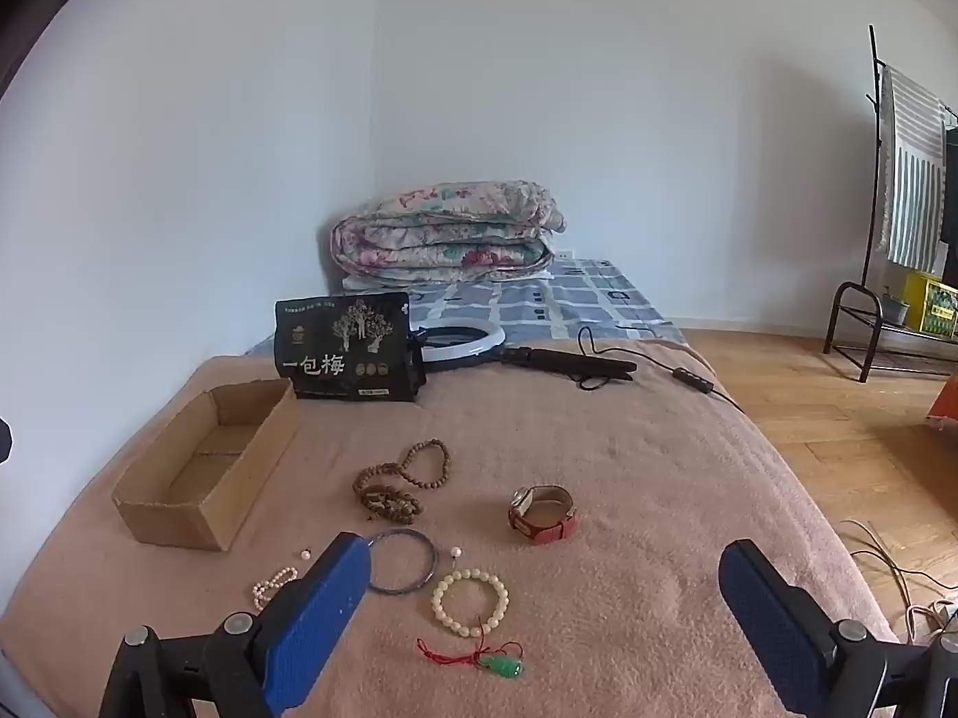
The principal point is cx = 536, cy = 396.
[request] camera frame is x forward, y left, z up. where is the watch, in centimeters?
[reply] (37.4, -0.1, -9.0)
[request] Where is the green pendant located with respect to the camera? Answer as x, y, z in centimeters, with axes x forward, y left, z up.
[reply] (24.7, 2.4, -16.9)
